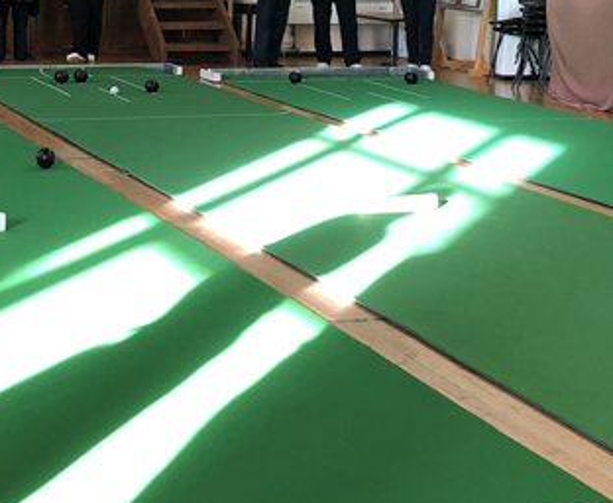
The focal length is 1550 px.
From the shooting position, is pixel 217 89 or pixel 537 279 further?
pixel 217 89

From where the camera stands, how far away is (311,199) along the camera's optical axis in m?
7.00

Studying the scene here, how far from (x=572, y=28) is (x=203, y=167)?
4.38 meters

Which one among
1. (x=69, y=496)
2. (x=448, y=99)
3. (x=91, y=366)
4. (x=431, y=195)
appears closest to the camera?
(x=69, y=496)

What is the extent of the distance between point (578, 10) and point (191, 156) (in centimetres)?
408

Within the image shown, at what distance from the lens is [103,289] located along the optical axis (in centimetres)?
521

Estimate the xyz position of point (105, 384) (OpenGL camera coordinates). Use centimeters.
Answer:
(-54, -35, -412)

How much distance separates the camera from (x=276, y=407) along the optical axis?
392cm

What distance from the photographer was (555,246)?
6010 mm

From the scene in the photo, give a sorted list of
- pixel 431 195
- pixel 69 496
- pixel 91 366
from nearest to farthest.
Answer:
pixel 69 496 < pixel 91 366 < pixel 431 195

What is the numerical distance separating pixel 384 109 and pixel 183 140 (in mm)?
2055

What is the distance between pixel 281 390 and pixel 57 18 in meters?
11.0

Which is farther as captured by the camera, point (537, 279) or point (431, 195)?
point (431, 195)

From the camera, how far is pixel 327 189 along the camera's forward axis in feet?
23.9

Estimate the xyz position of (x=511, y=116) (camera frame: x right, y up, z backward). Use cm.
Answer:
(135, 88, -1024)

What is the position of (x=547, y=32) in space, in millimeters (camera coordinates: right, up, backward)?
(1835, 1667, -11943)

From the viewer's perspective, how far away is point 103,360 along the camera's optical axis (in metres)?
4.34

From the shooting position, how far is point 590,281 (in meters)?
5.41

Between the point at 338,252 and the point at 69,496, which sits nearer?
the point at 69,496

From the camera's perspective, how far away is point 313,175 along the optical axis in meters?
7.65

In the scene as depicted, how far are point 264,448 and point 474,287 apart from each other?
184 cm

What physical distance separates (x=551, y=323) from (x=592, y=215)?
2.01m

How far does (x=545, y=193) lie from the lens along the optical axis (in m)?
7.32
